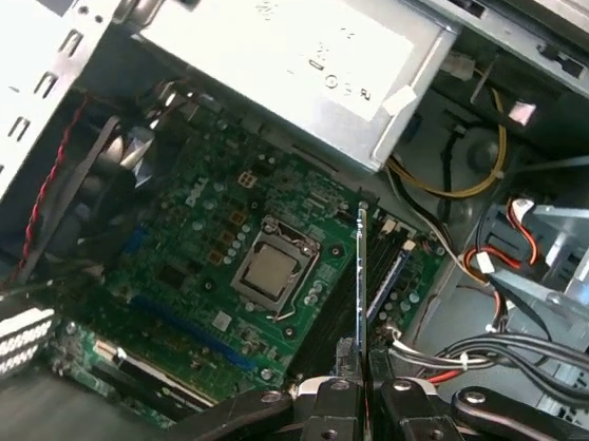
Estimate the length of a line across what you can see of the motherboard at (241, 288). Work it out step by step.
Actual size ≈ 24.4 cm
Edges: (149, 417), (325, 173)
Size in pixels = √((325 − 149)² + (417 − 173)²) = 301 px
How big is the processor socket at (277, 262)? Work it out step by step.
Actual size ≈ 6.5 cm
Edges: (255, 302), (295, 231)
Size in pixels = √((295 − 255)² + (302 − 231)²) = 81 px
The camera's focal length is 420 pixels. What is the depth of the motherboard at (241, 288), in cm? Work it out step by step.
Depth = focal length × actual size ÷ size in pixels = 420 × 24.4 ÷ 301 = 34.0 cm
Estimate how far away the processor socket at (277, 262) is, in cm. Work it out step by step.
Depth = focal length × actual size ÷ size in pixels = 420 × 6.5 ÷ 81 = 33.7 cm
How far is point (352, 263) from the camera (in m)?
0.334
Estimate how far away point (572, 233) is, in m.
0.278
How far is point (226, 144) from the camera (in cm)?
33.9
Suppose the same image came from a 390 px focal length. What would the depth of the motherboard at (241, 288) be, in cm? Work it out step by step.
Depth = focal length × actual size ÷ size in pixels = 390 × 24.4 ÷ 301 = 31.6 cm
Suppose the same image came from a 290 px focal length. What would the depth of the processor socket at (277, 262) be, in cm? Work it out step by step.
Depth = focal length × actual size ÷ size in pixels = 290 × 6.5 ÷ 81 = 23.3 cm
